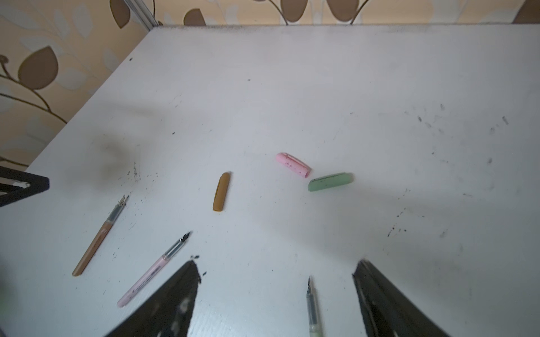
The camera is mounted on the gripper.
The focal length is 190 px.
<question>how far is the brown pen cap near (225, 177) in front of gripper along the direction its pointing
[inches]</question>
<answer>8.0 in more.</answer>
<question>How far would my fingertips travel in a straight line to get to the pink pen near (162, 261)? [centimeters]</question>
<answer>That's about 25.0 cm.</answer>
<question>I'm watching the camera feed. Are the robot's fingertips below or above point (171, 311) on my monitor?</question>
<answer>The robot's fingertips appear above point (171, 311) in the photo.</answer>
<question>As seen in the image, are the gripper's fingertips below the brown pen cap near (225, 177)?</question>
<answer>Yes.</answer>
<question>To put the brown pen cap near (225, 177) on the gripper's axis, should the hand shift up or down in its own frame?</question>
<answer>It's down.</answer>
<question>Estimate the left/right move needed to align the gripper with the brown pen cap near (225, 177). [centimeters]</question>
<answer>Something like 7.9 cm to the left.</answer>
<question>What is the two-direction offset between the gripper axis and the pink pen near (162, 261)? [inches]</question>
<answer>Shift 6.3 in to the left and 5.9 in down.</answer>
